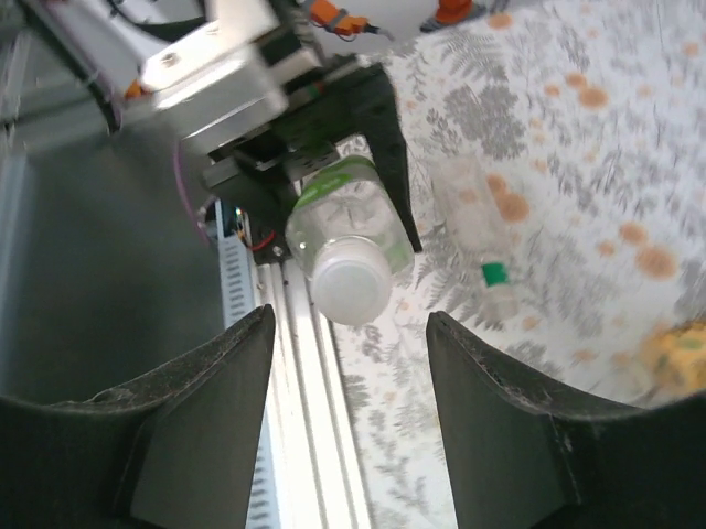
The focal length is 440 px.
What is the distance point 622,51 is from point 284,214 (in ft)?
2.151

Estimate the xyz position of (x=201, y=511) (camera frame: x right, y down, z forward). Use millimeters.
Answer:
(-29, 47, 81)

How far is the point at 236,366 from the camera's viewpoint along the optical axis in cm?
10.2

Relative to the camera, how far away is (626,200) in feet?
1.749

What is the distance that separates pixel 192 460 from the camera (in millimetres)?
75

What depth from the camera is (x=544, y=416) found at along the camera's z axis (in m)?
0.058

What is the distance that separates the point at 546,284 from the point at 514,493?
0.474 meters

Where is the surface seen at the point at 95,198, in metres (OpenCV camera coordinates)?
(-0.416, -0.103, 0.690)

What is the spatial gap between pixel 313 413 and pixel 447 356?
1.314 feet

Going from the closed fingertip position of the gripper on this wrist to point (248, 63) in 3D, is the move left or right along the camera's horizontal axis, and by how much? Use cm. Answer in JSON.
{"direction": "left", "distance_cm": 3.4}

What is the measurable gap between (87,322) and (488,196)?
22.22 inches

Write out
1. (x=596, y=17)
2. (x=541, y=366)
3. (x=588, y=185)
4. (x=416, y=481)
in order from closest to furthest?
(x=416, y=481)
(x=541, y=366)
(x=588, y=185)
(x=596, y=17)

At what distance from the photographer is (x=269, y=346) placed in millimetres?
143

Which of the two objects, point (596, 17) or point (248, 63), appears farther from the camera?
point (596, 17)

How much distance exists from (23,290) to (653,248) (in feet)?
2.780

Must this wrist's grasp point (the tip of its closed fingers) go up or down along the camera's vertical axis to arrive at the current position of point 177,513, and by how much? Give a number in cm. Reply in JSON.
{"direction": "down", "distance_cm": 2.4}

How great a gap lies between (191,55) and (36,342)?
0.604 meters

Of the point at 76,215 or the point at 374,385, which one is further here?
the point at 76,215

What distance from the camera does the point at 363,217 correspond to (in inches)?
8.29

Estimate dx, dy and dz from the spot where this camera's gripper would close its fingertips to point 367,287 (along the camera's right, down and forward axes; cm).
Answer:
(0.7, -1.0, 2.2)

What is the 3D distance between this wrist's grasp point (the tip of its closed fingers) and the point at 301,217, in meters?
0.086

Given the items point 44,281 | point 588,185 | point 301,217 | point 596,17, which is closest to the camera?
point 301,217

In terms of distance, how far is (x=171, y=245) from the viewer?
2.039ft

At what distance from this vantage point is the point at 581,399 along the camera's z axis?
0.074 m

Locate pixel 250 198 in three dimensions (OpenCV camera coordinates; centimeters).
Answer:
(-5.5, -3.4, 22.9)

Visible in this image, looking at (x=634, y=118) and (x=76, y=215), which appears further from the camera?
(x=76, y=215)

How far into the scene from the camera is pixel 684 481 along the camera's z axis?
0.125 feet
